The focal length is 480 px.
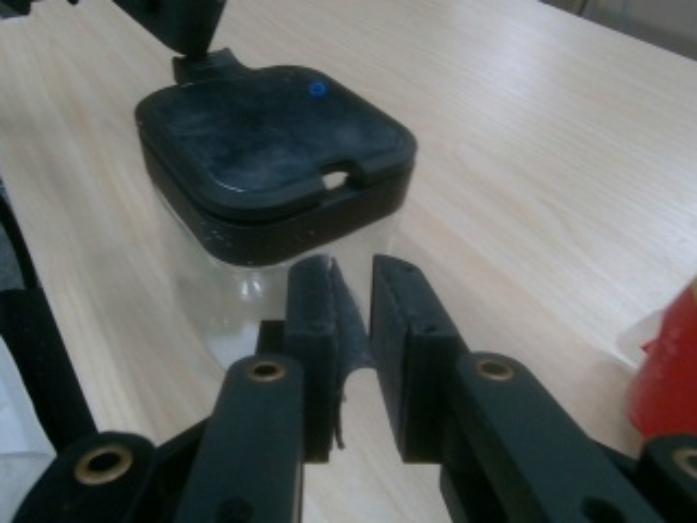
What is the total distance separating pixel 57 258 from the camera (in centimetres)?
21.0

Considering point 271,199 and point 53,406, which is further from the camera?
point 53,406

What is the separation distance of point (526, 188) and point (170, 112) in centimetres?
22.9

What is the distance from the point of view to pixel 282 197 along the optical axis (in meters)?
0.118

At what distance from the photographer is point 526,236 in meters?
0.268

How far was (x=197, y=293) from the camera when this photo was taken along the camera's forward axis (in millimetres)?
207

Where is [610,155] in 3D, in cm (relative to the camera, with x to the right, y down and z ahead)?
(18.0, -7.3, 34.3)

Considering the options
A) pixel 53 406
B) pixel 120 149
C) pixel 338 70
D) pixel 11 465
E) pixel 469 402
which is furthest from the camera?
pixel 338 70

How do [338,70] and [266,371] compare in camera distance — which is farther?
[338,70]

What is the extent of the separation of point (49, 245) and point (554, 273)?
0.820ft

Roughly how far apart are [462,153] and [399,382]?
0.267 meters

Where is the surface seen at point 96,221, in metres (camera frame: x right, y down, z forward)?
(-0.128, -0.021, 0.230)

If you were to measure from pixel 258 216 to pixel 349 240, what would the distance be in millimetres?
40

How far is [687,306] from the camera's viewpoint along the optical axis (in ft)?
0.531

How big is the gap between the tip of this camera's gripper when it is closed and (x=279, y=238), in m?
0.024

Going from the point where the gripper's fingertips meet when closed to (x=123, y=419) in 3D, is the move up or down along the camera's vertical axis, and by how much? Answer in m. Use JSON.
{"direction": "down", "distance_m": 0.051}

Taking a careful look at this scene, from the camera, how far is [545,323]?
22.5cm

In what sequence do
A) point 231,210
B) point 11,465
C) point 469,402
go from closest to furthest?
point 469,402 < point 231,210 < point 11,465

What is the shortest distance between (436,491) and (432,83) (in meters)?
0.316

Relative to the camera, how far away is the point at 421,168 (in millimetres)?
299

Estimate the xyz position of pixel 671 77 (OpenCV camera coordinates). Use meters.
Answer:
(0.293, -0.168, 0.457)

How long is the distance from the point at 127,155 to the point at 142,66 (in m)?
0.121

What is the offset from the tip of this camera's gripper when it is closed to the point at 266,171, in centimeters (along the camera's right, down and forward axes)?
(-2.0, -3.0, 1.1)

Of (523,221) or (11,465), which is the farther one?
(523,221)

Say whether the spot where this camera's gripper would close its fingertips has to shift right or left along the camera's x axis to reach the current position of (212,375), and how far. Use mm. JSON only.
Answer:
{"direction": "left", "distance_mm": 52}

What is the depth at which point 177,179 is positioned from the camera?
0.127 m

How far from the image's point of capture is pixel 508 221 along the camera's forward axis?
10.83 inches
